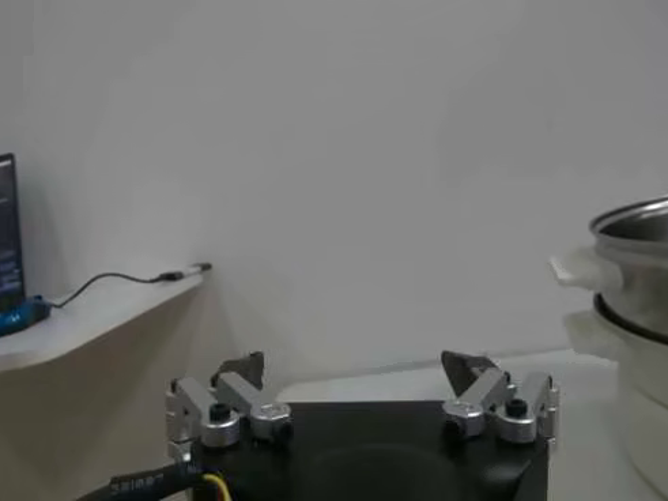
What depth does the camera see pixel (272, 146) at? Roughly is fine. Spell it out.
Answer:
six hundred ninety-two millimetres
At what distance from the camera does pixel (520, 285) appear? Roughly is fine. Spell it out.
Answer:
six hundred fifty-six millimetres
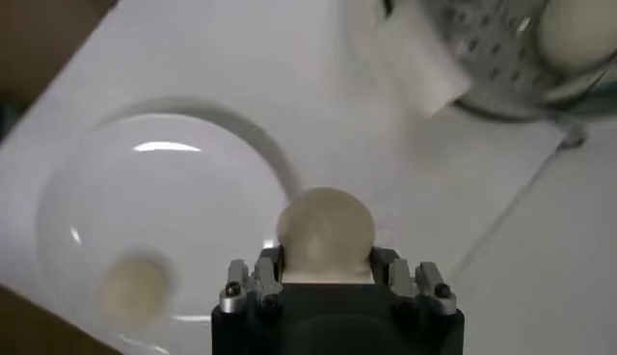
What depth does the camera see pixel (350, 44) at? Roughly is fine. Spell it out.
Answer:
four hundred thirty-three millimetres
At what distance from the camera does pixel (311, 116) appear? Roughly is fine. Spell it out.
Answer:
four hundred forty-two millimetres
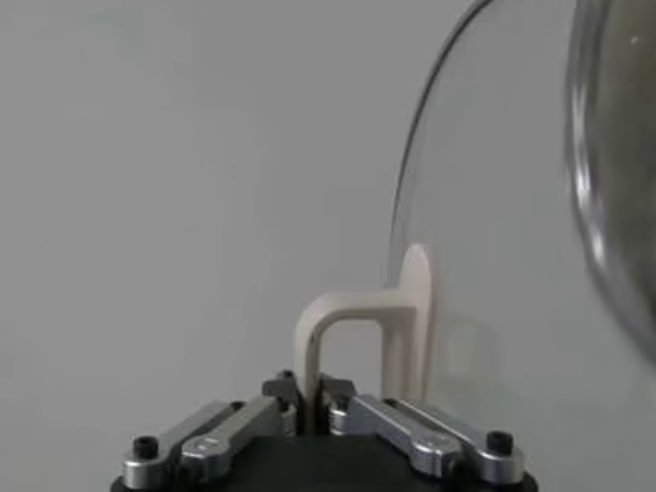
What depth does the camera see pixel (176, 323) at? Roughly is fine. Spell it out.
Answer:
five hundred thirty-seven millimetres
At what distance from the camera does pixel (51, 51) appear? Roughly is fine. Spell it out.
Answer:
four hundred eighty-nine millimetres
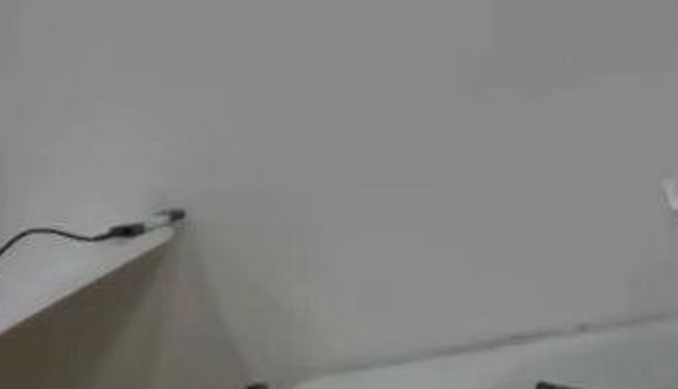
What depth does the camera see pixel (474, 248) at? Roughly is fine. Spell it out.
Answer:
seven hundred nine millimetres
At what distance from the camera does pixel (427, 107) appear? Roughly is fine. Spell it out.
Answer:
six hundred ninety-six millimetres
